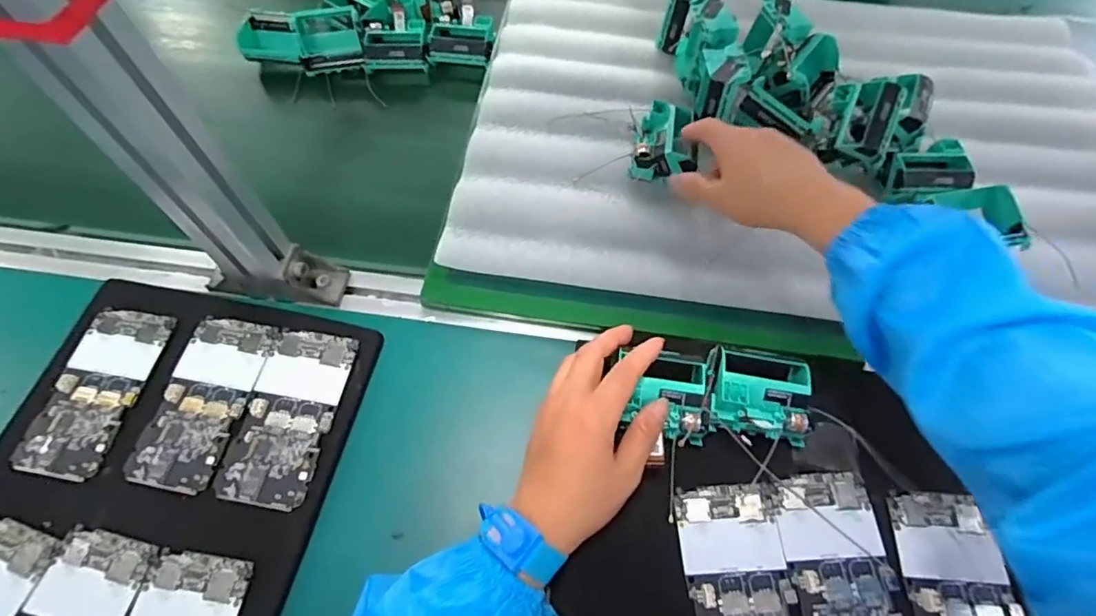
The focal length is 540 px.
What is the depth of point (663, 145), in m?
0.480
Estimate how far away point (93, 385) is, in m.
0.416
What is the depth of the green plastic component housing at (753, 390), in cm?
38.9
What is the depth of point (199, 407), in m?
0.408
